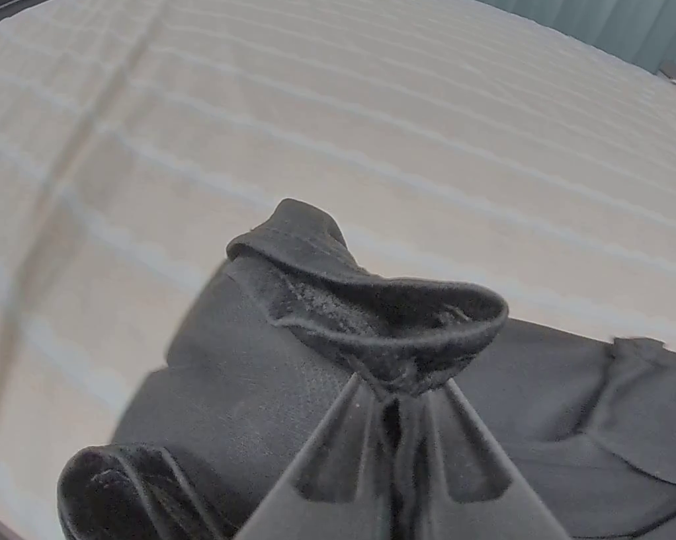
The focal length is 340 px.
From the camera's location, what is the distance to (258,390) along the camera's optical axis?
5.60 inches

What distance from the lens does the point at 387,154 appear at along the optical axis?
29.1 centimetres

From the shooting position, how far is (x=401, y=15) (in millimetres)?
556

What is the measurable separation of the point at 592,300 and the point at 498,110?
0.274 m

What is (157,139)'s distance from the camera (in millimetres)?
270

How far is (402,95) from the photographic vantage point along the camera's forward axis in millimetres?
355

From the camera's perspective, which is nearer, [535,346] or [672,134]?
[535,346]

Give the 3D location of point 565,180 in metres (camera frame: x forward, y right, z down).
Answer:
(0.302, 0.238, -0.087)

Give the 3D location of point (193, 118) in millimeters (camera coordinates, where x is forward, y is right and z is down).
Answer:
(290, -138, -133)

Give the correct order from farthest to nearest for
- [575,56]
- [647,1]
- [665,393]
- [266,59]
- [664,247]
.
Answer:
[647,1], [575,56], [266,59], [664,247], [665,393]

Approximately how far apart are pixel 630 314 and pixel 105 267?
0.373m

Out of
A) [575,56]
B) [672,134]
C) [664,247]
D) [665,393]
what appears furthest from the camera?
[575,56]

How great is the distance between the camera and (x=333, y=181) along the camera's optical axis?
26.4 cm

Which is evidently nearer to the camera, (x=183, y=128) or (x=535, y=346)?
(x=535, y=346)

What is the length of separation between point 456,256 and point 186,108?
0.278 metres

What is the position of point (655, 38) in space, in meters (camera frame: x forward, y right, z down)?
(0.816, 1.307, -0.906)

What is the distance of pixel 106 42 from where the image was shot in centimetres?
35.4

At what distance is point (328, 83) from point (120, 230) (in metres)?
0.265

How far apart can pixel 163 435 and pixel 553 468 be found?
0.168 metres

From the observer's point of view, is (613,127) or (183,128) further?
(613,127)

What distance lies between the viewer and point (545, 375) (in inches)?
7.14

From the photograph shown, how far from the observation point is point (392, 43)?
45.3cm

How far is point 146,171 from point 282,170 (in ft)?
0.353
